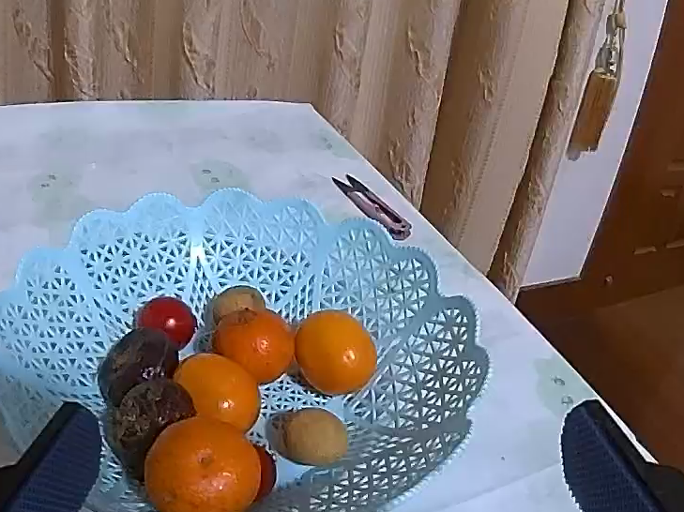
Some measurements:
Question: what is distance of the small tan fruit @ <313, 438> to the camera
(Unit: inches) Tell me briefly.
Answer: Approximately 8.9 inches.

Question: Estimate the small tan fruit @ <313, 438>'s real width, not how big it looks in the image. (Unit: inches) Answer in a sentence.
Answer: I'd estimate 1.1 inches.

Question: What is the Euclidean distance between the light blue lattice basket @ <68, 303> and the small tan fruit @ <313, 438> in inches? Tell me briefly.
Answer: Around 5.4 inches, point to point.

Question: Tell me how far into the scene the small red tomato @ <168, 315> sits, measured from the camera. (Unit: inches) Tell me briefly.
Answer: Roughly 10.8 inches from the viewpoint.

